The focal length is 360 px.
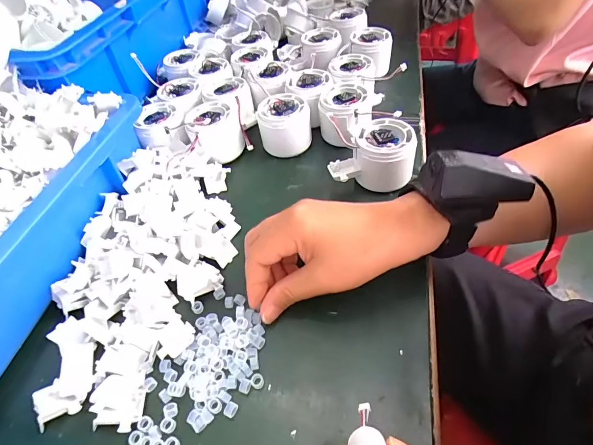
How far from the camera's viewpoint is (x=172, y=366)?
0.26m

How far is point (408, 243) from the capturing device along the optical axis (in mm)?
254

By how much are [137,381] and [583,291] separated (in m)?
1.30

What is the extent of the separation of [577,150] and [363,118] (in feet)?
0.62

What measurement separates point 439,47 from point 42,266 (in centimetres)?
212.4

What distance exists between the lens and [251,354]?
10.31 inches

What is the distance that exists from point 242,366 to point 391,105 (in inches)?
14.02

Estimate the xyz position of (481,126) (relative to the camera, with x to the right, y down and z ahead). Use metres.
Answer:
(0.342, -0.178, 0.668)

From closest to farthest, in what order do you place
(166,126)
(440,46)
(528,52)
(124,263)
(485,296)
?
(124,263) < (166,126) < (485,296) < (528,52) < (440,46)

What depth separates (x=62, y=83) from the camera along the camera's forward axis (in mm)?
382

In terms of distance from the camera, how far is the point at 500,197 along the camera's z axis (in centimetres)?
23.8

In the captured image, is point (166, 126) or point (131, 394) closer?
point (131, 394)

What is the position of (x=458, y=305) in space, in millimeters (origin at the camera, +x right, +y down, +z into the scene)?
(210, 108, 469)

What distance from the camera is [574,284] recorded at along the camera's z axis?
3.617 ft

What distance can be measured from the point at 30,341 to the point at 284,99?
329 mm

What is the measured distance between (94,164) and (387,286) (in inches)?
11.03

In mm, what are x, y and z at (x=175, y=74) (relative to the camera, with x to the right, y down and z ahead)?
(-163, -200, 489)

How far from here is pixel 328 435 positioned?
0.734 ft

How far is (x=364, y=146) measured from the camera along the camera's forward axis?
0.33m

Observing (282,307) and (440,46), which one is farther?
(440,46)

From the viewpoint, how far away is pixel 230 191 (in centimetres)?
39.1

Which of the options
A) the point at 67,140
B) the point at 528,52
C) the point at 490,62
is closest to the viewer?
the point at 67,140

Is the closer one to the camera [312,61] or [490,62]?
[312,61]
